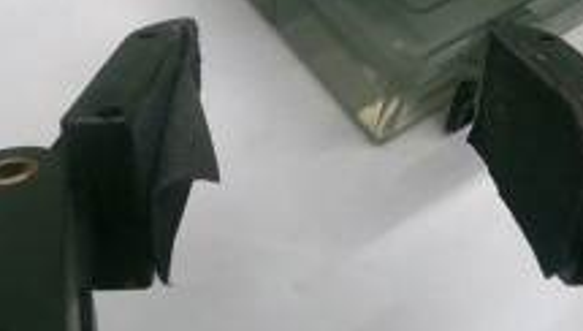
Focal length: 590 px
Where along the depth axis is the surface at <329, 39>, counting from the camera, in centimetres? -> About 18.9 cm.
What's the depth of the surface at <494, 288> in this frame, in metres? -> About 0.180 m.
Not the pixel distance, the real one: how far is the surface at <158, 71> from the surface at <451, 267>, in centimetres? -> About 12.3 cm.
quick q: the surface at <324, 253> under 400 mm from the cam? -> Yep.
